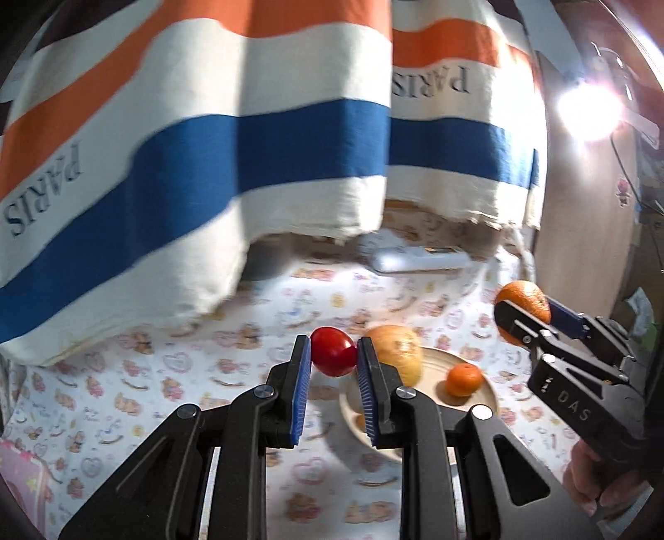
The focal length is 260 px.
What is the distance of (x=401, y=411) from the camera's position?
71mm

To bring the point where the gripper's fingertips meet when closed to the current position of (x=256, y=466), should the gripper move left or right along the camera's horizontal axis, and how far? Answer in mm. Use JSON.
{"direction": "left", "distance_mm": 17}

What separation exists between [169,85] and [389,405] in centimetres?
18.3

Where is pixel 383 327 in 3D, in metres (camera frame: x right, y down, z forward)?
(0.060, 0.057, 0.280)

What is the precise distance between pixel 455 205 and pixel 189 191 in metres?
0.26

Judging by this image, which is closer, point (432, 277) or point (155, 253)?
point (155, 253)

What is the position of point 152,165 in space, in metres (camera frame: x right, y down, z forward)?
(-0.097, -0.061, 0.104)

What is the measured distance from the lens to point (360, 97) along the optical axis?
0.525ft

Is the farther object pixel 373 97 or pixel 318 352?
pixel 373 97

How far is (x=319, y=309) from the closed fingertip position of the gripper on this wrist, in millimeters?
149

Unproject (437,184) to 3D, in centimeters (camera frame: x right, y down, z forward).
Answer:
(12.6, -10.9, 26.6)

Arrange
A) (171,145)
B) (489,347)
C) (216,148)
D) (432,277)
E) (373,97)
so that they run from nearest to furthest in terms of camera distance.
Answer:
(171,145), (216,148), (373,97), (432,277), (489,347)

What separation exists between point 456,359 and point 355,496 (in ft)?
0.76

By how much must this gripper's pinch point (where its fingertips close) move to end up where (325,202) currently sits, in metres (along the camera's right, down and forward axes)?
(-0.003, -0.093, 0.060)

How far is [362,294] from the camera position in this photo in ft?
0.95

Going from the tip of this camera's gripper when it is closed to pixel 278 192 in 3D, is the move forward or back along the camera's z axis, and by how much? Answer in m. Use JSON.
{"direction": "forward", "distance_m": 0.072}

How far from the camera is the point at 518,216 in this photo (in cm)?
25.5

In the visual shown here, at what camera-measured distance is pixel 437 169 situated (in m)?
0.26

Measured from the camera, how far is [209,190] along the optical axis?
12.8 cm

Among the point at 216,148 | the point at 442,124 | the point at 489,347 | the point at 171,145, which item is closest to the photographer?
the point at 171,145

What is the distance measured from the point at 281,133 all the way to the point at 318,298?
16.9 cm

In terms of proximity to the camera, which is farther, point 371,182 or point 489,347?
point 489,347

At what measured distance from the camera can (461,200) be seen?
24.5 centimetres

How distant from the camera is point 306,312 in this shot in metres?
0.28

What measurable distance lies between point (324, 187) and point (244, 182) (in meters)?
0.06

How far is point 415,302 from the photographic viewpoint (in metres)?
0.32

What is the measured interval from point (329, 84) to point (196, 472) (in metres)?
0.23
